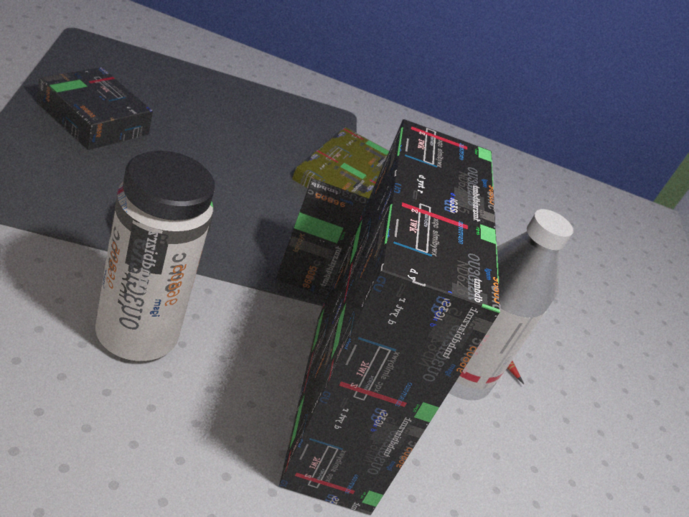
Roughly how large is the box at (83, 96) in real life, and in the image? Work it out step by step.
Actual span ≈ 9.0 cm
Edge pixels: (59, 74), (129, 139)
Span in the image = √((129 − 59)² + (139 − 74)²) = 96 px
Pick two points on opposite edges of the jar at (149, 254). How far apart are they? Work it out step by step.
Actual span ≈ 5.8 cm
Edge pixels: (108, 248), (198, 263)
Span in the image = √((198 − 108)² + (263 − 248)²) = 91 px
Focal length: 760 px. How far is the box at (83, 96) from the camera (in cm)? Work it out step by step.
Depth = focal length × actual span / span in the image = 760 × 9.0 / 96 = 71.2 cm
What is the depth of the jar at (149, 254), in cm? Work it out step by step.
Depth = focal length × actual span / span in the image = 760 × 5.8 / 91 = 48.4 cm
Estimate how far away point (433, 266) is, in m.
0.398
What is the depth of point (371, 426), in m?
0.455
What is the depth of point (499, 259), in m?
0.559
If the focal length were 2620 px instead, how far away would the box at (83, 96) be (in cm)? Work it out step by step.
Depth = focal length × actual span / span in the image = 2620 × 9.0 / 96 = 245.6 cm
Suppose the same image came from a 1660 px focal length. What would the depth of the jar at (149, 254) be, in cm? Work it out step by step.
Depth = focal length × actual span / span in the image = 1660 × 5.8 / 91 = 105.8 cm
